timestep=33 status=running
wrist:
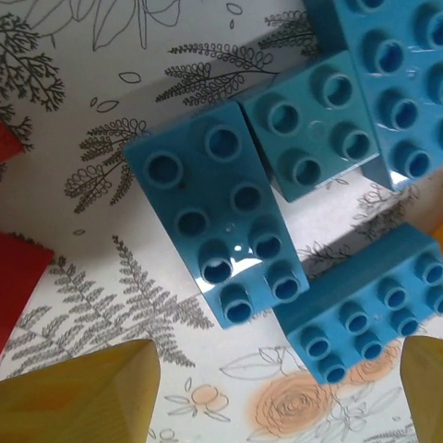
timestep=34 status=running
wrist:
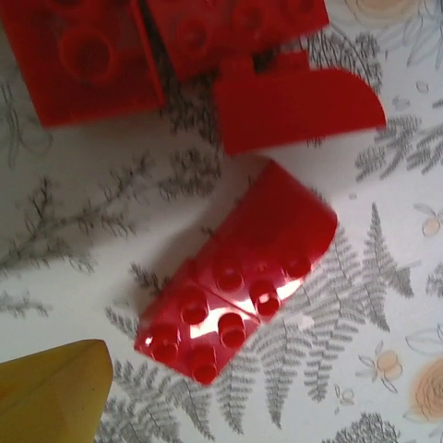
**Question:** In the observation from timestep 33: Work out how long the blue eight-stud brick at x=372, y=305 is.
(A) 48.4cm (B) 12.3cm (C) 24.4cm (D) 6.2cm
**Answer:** (D) 6.2cm

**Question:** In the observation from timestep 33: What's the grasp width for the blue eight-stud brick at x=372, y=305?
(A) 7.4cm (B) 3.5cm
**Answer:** (B) 3.5cm

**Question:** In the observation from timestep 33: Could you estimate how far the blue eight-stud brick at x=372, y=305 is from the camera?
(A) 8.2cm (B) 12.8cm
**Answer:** (B) 12.8cm

